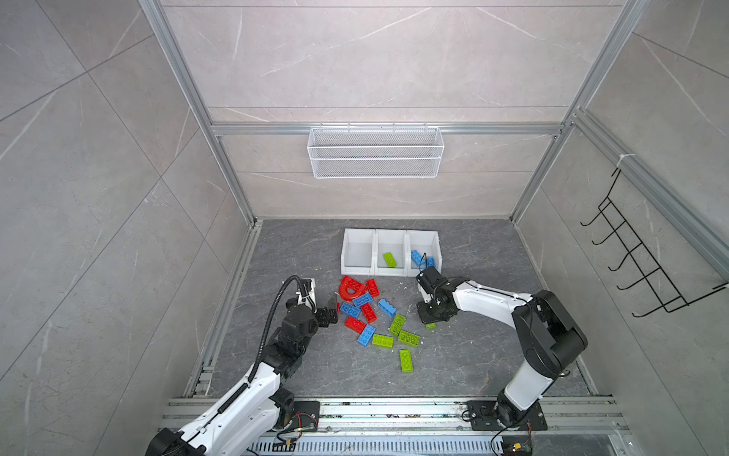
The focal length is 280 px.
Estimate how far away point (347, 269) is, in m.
1.020
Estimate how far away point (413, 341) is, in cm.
87.2
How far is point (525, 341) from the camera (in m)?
0.497
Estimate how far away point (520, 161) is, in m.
1.056
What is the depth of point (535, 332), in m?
0.475
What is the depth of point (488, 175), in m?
1.099
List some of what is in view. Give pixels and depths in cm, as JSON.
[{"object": "blue lego brick", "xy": [350, 310], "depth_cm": 93.3}, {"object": "blue lego brick", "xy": [365, 298], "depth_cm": 95.8}, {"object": "red lego brick", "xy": [355, 324], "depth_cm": 90.1}, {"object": "blue lego brick", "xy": [365, 336], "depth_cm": 88.1}, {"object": "red lego brick", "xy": [371, 284], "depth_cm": 99.9}, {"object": "white left bin", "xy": [357, 257], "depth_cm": 108.8}]
